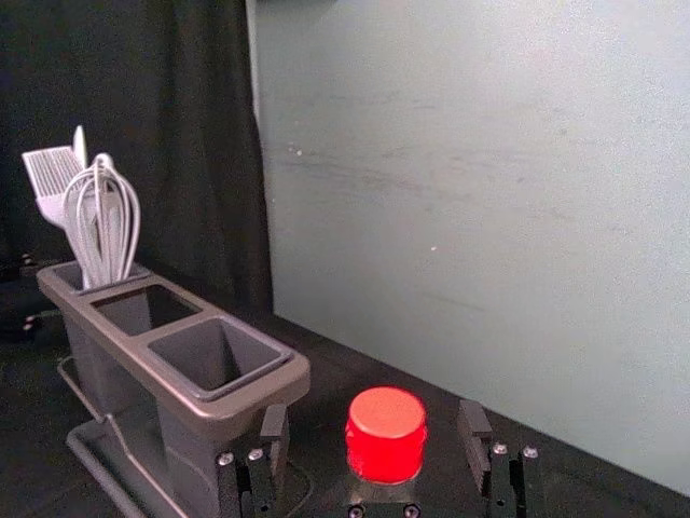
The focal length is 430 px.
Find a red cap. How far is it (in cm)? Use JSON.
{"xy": [386, 423], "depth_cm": 15.4}
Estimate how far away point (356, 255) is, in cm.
86.5
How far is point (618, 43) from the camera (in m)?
0.511
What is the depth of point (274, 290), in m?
1.063
